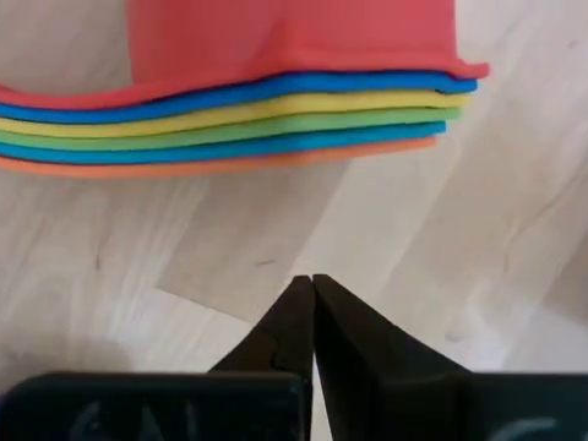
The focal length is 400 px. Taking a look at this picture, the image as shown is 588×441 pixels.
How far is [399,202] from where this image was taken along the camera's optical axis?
179 millimetres

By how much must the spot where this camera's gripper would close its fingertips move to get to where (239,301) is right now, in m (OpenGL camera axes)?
(-0.027, -0.015, -0.056)

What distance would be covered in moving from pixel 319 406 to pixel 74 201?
0.470ft

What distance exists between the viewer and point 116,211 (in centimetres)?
14.1

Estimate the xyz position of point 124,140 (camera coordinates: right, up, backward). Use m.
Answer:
(-0.050, 0.023, -0.113)

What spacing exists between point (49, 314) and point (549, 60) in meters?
0.24

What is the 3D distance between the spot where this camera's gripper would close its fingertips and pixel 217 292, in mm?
63

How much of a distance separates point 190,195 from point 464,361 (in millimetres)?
170

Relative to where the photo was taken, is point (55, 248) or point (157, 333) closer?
point (55, 248)

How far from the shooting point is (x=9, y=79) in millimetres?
120

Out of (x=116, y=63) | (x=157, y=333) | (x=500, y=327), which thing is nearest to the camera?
(x=116, y=63)

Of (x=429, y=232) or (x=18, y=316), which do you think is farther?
(x=429, y=232)

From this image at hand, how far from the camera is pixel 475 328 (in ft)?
0.70

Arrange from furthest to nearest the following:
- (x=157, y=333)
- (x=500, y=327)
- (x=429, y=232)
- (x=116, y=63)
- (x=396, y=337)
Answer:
1. (x=500, y=327)
2. (x=429, y=232)
3. (x=157, y=333)
4. (x=116, y=63)
5. (x=396, y=337)

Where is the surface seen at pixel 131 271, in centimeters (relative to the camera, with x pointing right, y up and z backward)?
(-6.2, -1.9, -14.7)

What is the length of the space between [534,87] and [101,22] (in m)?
0.18

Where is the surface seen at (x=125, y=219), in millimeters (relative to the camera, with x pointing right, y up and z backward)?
(-62, 0, -142)

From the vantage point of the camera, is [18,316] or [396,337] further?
[18,316]

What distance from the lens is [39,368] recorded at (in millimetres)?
145

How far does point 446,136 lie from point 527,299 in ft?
0.35

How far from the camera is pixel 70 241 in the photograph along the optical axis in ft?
0.45

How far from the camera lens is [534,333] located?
0.23m

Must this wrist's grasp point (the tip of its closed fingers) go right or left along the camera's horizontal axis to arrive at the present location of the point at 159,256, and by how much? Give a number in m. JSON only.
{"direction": "left", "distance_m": 0.056}

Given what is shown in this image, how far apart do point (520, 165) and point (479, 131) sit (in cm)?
3.1

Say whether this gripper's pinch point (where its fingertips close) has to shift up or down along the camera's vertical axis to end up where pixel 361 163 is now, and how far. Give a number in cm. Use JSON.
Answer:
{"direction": "up", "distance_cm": 4.3}

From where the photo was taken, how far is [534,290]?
22.0 cm

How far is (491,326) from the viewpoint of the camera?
0.710ft
